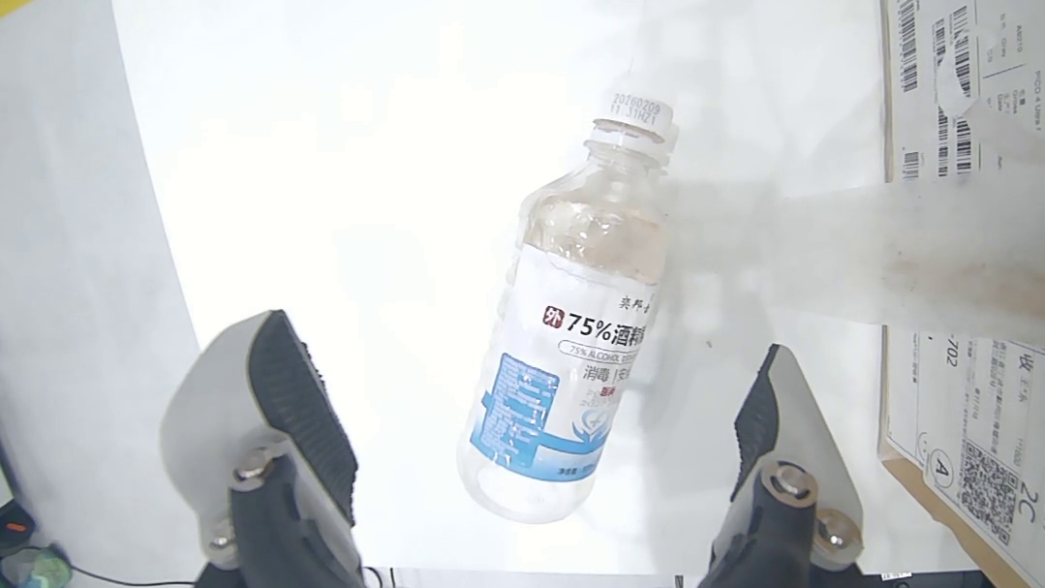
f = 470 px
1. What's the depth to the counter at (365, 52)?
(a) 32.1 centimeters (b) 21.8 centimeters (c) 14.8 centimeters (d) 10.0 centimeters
b
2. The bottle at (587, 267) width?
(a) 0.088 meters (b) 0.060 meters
b
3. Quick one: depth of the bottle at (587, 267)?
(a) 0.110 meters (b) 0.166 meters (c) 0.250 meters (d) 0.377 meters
b
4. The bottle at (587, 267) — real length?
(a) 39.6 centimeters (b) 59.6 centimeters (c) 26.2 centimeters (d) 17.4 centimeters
d
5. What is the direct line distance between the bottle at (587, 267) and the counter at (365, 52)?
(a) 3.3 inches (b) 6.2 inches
b
